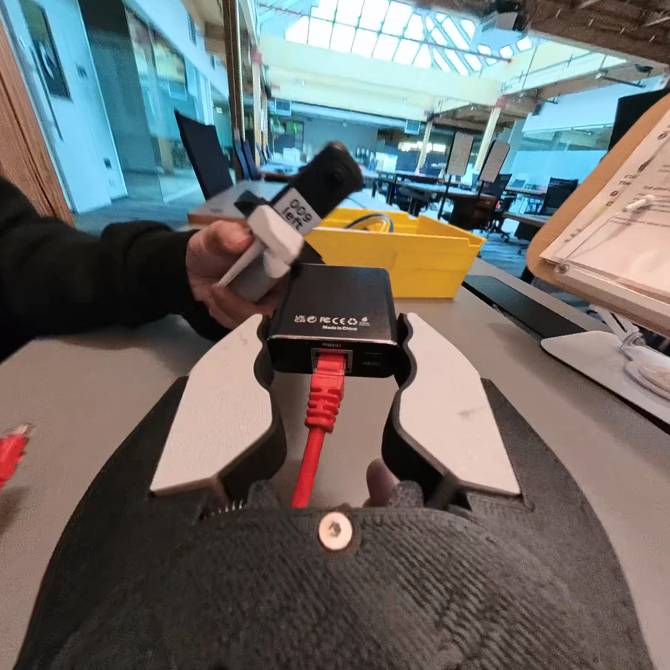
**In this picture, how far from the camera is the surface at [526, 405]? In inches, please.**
10.6 inches

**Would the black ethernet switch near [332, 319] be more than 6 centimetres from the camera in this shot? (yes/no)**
yes

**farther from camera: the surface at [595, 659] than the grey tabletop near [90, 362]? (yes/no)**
no

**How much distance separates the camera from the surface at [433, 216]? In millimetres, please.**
4219 millimetres

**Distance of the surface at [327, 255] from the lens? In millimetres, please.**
383 millimetres

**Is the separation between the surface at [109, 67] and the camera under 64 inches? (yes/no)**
no

